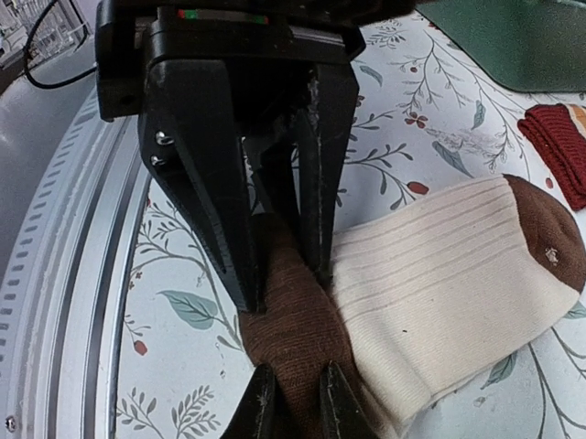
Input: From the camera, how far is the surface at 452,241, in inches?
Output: The depth is 4.9 inches.
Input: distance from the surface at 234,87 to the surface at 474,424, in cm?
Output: Roughly 15.3 centimeters in a straight line.
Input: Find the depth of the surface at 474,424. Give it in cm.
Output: It's roughly 8.7 centimeters from the lens.
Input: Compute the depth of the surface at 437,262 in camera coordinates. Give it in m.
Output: About 0.122 meters.
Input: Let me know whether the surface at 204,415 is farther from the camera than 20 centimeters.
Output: no
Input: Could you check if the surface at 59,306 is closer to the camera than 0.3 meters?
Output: yes
